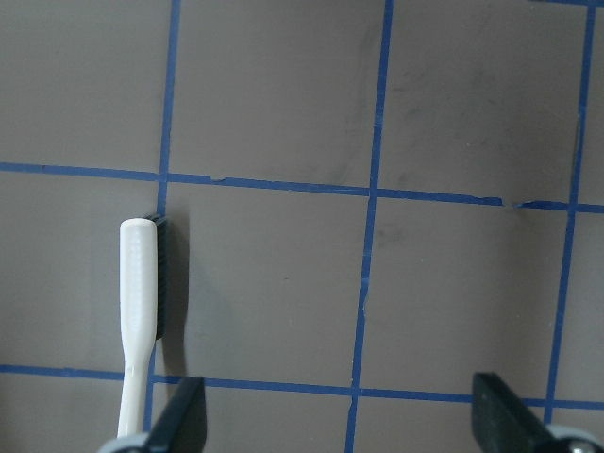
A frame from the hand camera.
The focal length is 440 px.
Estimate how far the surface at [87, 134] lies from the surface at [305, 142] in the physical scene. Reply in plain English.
25.2cm or so.

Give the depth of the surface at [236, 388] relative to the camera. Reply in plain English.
About 52.0cm.

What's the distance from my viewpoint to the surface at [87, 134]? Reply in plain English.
Approximately 50.3cm.

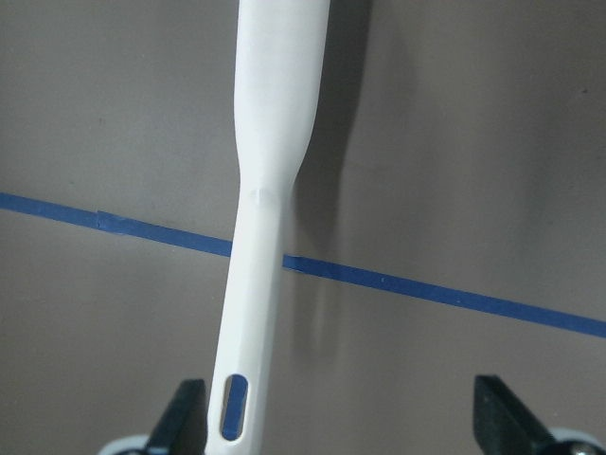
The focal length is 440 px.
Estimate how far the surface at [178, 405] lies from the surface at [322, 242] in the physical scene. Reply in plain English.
14.4cm or so.

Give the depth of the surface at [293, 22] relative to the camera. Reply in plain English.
About 18.3cm.

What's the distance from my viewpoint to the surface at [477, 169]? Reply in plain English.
Approximately 24.5cm.

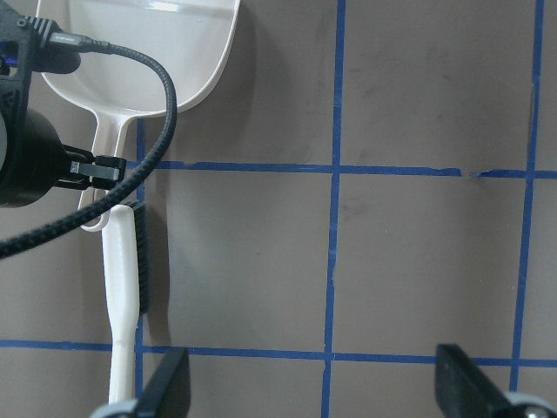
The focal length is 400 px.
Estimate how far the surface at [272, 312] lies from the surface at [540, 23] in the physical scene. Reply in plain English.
47.9cm or so.

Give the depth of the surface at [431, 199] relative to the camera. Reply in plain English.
About 49.7cm.

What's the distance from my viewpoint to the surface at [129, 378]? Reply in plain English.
Approximately 45.9cm.

